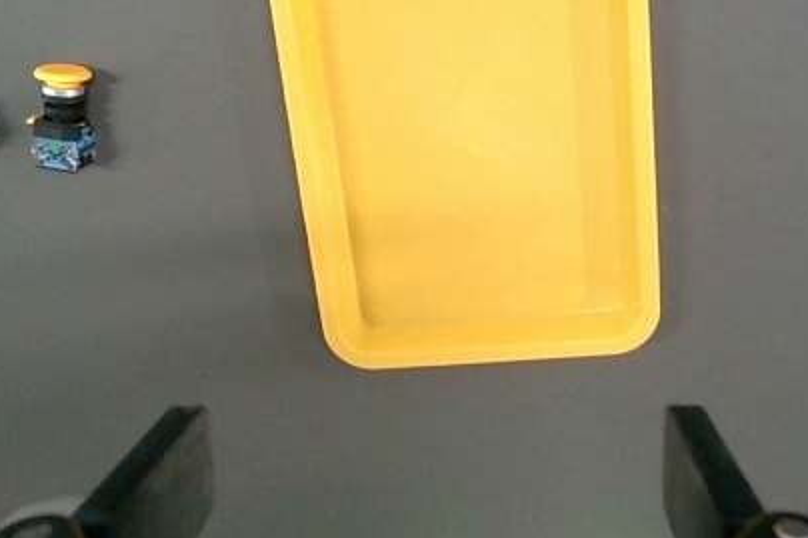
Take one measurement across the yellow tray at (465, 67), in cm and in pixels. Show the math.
Actual size ≈ 26.5 cm
Opposite edges: (296, 158), (653, 129)
Size in pixels = √((653 − 296)² + (158 − 129)²) = 358 px
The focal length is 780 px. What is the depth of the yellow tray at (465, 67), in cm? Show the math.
Depth = focal length × actual size / size in pixels = 780 × 26.5 / 358 = 57.7 cm
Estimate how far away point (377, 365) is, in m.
0.623
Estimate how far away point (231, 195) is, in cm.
62.1
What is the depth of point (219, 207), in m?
0.624
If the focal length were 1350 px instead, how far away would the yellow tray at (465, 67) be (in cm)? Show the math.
Depth = focal length × actual size / size in pixels = 1350 × 26.5 / 358 = 99.9 cm
